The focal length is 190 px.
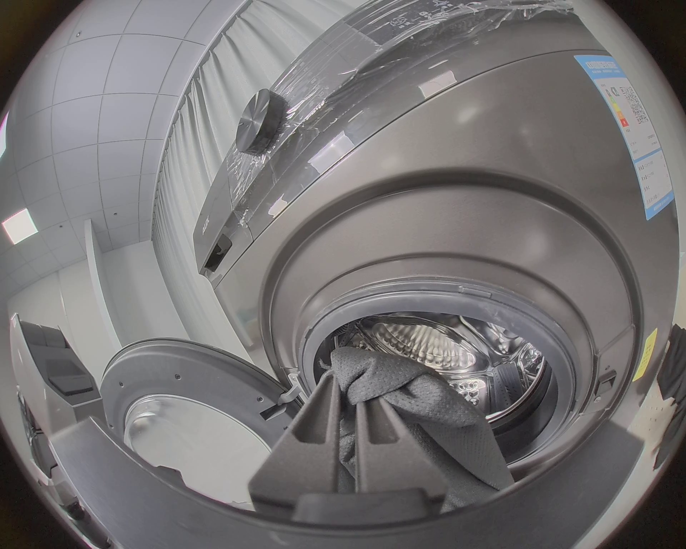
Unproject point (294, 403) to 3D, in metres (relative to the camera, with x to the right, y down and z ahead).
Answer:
(-0.082, 0.216, 0.263)

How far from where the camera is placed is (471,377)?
0.413 metres

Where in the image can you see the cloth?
(421, 421)

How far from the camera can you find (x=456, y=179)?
90 mm

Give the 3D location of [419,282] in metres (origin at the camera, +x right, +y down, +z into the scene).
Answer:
(0.053, 0.006, 0.124)

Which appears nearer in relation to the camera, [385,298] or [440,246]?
[440,246]

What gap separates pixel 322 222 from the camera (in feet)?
0.479

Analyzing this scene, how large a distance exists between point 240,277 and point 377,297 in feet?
0.623

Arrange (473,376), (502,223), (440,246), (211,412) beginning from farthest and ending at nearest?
(473,376) > (211,412) > (440,246) > (502,223)

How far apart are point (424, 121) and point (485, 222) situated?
0.226ft

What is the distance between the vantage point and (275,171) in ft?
0.460

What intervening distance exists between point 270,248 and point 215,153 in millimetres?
1316

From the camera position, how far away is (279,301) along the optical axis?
0.726 feet

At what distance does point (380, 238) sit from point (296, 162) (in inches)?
3.50

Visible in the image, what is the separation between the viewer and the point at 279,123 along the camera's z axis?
0.393 ft

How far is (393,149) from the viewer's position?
97mm

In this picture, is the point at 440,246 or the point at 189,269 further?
the point at 189,269

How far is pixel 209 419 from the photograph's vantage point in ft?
0.668
